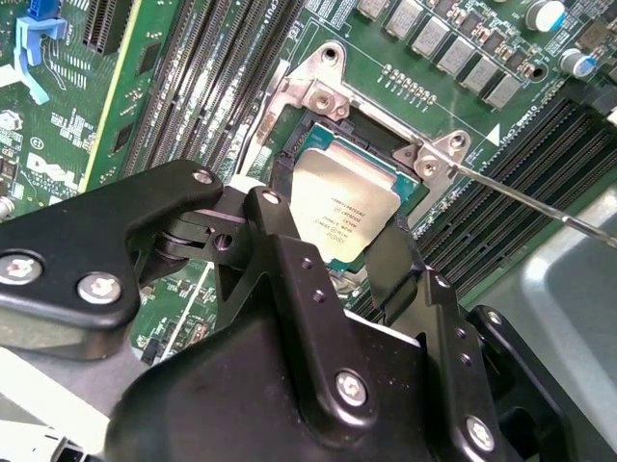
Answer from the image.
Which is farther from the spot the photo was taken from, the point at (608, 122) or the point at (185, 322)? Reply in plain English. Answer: Of the point at (608, 122) and the point at (185, 322), the more remote from the camera is the point at (185, 322).
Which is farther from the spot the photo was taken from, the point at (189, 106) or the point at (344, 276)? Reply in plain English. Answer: Of the point at (189, 106) and the point at (344, 276), the more remote from the camera is the point at (344, 276).
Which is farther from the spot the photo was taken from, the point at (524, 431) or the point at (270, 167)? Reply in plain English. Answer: Of the point at (524, 431) and the point at (270, 167), the more remote from the camera is the point at (270, 167).
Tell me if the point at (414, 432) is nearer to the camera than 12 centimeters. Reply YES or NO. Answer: YES
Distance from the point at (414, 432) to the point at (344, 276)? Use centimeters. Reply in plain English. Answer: The distance from the point at (344, 276) to the point at (414, 432) is 10.9 centimeters.
